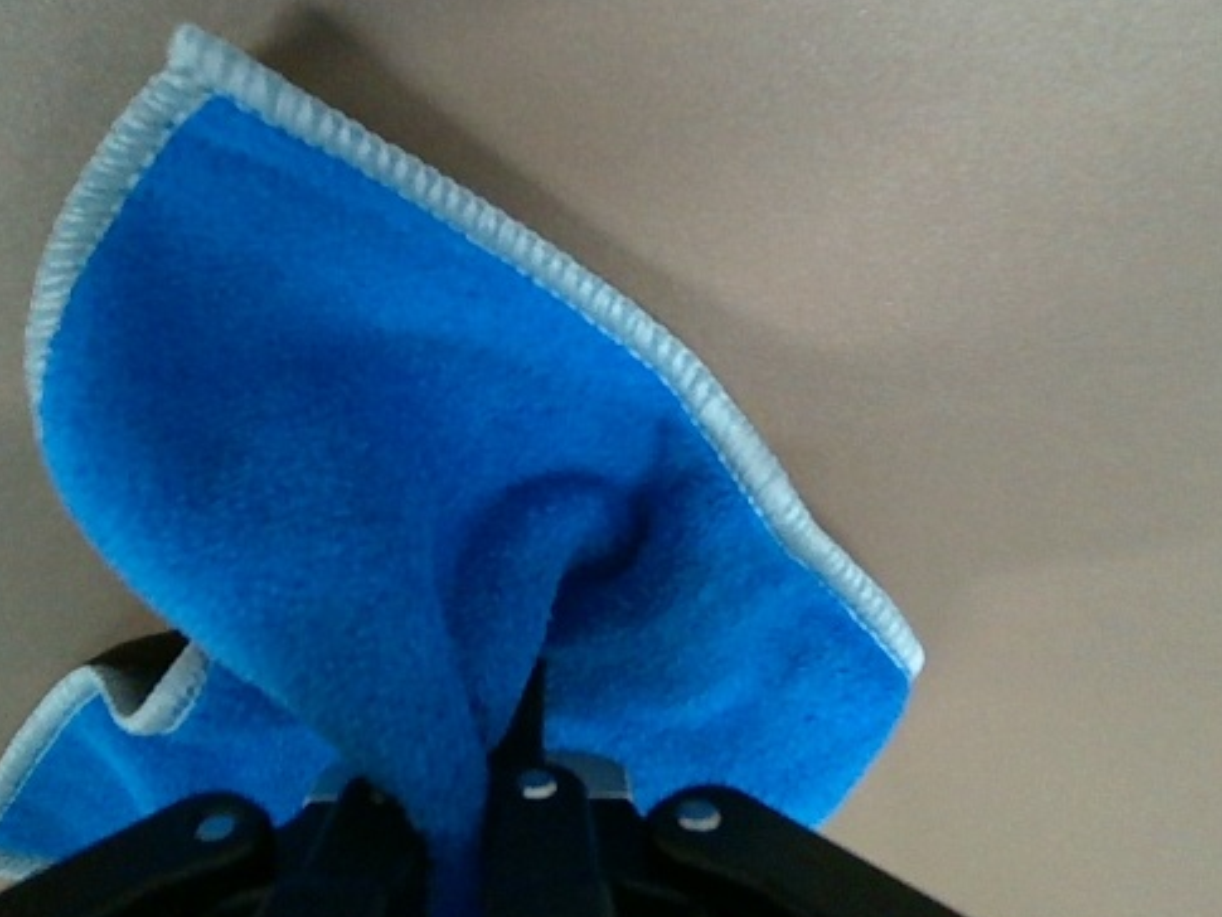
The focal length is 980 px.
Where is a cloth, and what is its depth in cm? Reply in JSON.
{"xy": [386, 452], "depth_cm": 13.2}
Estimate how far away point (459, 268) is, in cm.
13.4
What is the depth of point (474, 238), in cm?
13.3
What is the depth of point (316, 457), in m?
0.13
